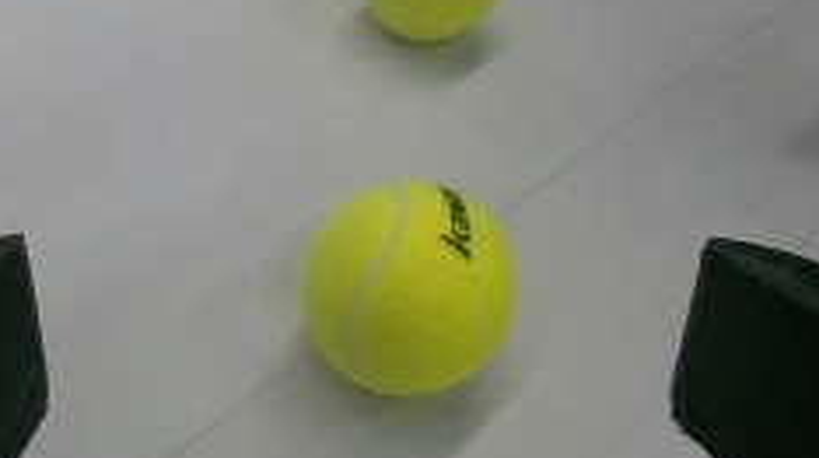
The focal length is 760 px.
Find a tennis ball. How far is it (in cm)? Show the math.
Location: (407, 267)
Edge pixels: (302, 288), (512, 288)
Span in pixels = 512 - 302 = 210 px
Physical span ≈ 6.1 cm
Depth = focal length × physical span / span in pixels = 760 × 6.1 / 210 = 22.1 cm
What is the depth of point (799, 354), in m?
0.079
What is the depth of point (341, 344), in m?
0.224
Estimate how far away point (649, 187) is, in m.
0.328
